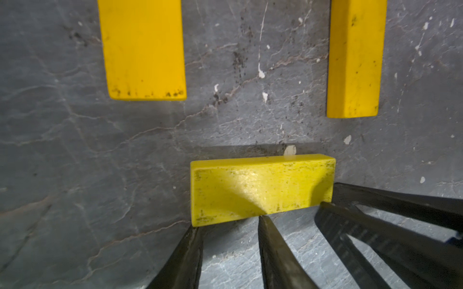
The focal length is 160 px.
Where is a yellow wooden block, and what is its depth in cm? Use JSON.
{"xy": [357, 28], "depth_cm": 9.3}
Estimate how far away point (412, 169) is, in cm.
15.0
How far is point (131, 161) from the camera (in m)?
0.08
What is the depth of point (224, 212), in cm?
8.3
